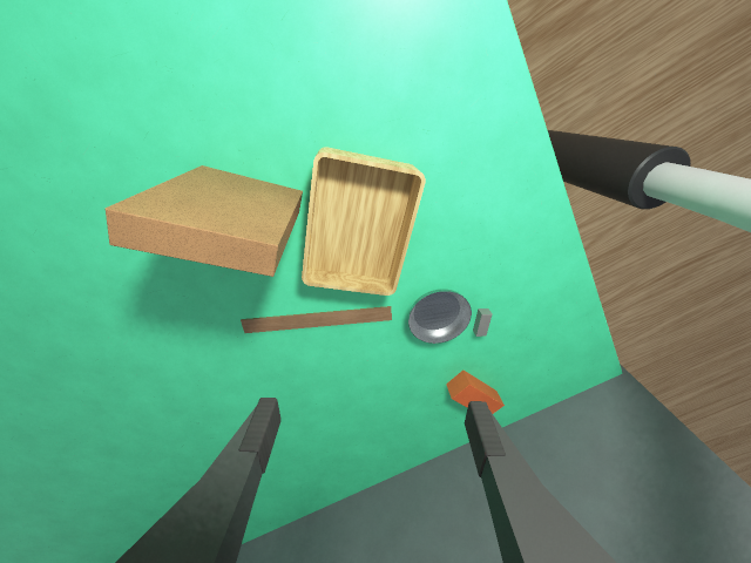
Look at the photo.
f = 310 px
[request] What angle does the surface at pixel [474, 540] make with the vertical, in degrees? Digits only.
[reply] 0
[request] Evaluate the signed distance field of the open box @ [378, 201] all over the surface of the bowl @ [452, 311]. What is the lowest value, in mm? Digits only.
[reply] 55
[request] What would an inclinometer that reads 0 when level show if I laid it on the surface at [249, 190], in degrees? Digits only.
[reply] 90
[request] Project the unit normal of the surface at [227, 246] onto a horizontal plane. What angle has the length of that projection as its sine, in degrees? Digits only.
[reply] 0
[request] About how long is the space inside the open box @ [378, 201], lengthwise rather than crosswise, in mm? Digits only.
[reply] 175
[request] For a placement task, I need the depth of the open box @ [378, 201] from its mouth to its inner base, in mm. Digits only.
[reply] 46
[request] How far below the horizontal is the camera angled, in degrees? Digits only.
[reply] 60
